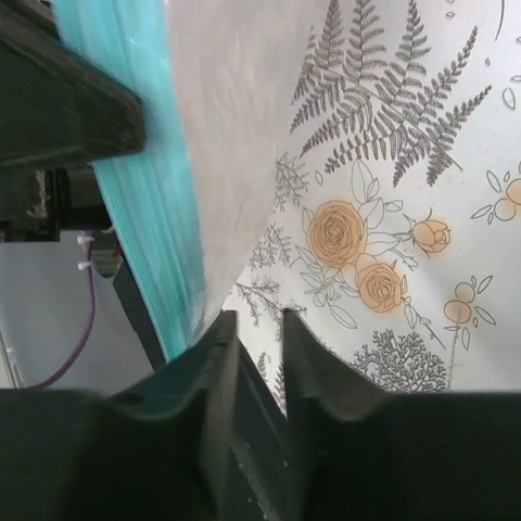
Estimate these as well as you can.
What's the distance to the light blue zipper strip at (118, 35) from the camera position?
A. 366 mm
B. 82 mm
C. 173 mm
D. 775 mm
B

How far left/right must the TCP travel to sit in line with the light blue zipper strip?
A. 27 mm to the left
B. 27 mm to the right
A

